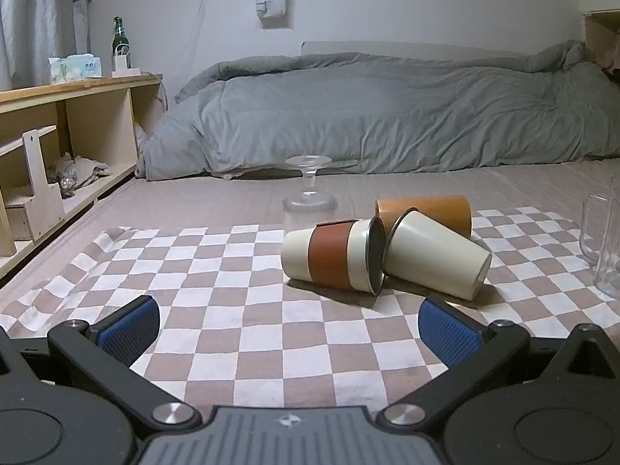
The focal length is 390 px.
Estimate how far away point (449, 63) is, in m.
1.360
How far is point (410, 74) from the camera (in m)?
1.316
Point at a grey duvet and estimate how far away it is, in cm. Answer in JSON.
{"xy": [378, 114], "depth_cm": 116.7}
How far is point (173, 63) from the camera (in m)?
1.436
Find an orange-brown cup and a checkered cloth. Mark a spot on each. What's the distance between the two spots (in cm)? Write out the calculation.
Orange-brown cup: at (341, 254), depth: about 39.5 cm
Checkered cloth: at (247, 335), depth: about 35.9 cm
Gap across the image: about 11.8 cm
Depth gap = 39.5 - 35.9 = 3.6 cm
Total distance = sqrt(gap across the image^2 + depth gap^2) = sqrt(11.8^2 + 3.6^2) = 12.3 cm
